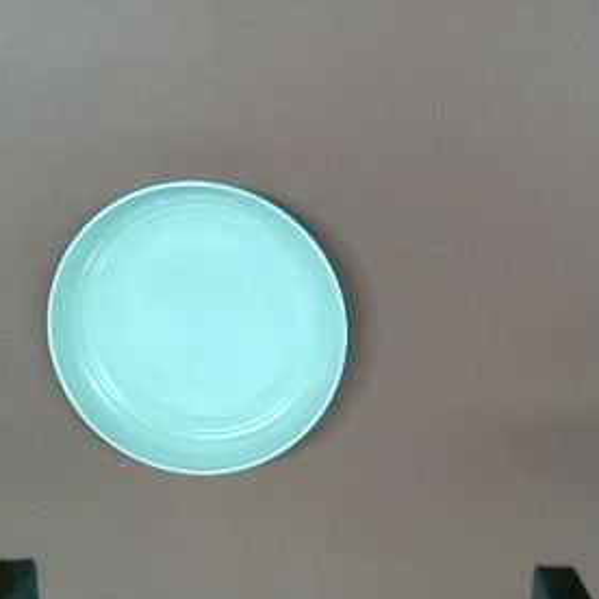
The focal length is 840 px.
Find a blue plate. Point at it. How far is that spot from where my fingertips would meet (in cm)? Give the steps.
Where the fingertips would meet: at (292, 584), depth ≈ 16.4 cm
Blue plate: at (196, 302), depth ≈ 57.2 cm
Forward = object depth - fingertip depth = 57.2 - 16.4 = 40.8 cm
Right of the fingertips ≈ -9.2 cm
Down from the fingertips ≈ -4.4 cm
Total distance = √(forward² + right² + down²) = √(40.8² + (-9.2)² + (-4.4)²) = 42.1 cm
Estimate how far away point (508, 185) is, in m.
0.56
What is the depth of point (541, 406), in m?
0.58
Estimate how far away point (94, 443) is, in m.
0.60
